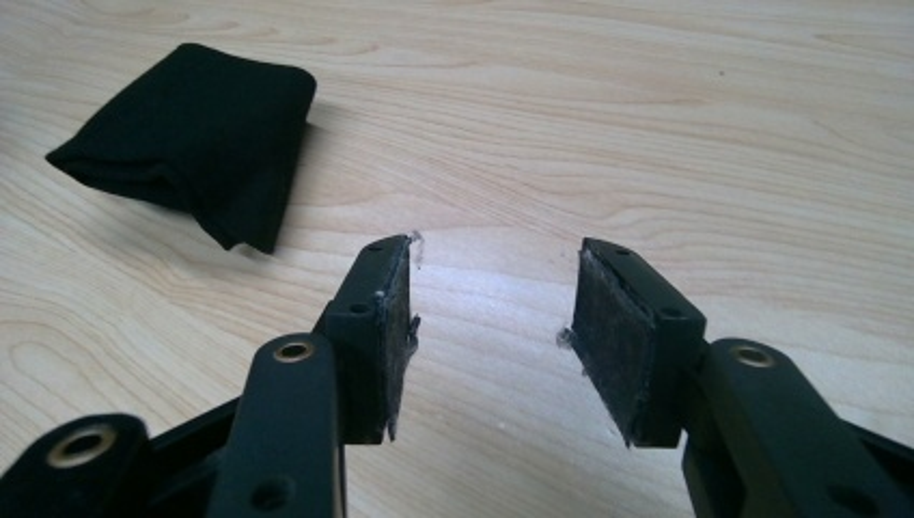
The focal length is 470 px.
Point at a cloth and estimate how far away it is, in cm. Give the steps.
Location: (195, 134)
Endpoints: (96, 113), (295, 167)
Size in the image = sqrt((295 - 96)^2 + (167 - 113)^2) = 206 px
Physical size: about 8.7 cm
Depth = focal length * physical size / size in the image = 470 * 8.7 / 206 = 19.8 cm
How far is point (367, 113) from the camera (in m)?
0.24
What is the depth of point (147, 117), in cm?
19.6
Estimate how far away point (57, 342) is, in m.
0.19
